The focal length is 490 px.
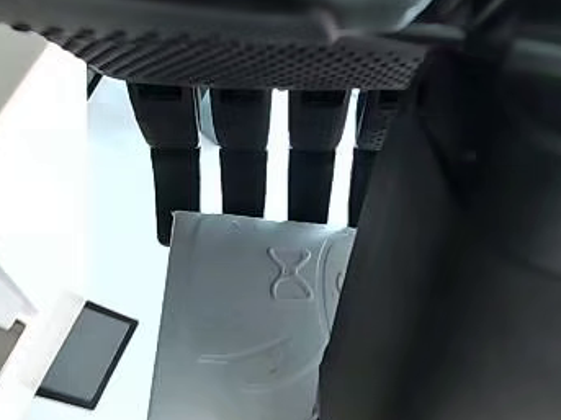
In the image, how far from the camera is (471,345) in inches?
1.98

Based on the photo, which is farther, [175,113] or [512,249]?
[175,113]

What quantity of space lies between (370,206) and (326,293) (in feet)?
0.218

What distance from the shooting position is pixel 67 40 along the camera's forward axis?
7.2cm

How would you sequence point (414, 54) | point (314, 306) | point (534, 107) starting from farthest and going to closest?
point (314, 306), point (414, 54), point (534, 107)

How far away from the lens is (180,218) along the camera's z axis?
0.447 ft

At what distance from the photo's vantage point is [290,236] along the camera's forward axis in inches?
5.29

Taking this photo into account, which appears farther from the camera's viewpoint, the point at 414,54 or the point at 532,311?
the point at 414,54

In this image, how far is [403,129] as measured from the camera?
5.5 centimetres

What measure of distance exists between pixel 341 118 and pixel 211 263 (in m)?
0.052

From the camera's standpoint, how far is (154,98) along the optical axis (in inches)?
4.77

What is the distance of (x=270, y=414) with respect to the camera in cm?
11.3

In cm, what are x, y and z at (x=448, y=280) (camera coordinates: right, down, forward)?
(1.7, 0.7, 4.9)

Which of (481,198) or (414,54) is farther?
(414,54)

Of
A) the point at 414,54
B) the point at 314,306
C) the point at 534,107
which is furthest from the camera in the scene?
the point at 314,306

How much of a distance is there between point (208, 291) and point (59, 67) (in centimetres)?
29.5

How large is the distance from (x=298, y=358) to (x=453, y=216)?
0.081m

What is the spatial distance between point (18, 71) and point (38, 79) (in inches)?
0.64

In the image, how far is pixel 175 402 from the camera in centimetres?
11.6

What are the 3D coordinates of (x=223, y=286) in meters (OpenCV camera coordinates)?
(-0.015, 0.020, 0.127)

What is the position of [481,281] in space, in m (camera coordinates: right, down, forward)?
(0.020, 0.007, 0.047)

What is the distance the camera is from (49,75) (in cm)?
34.7
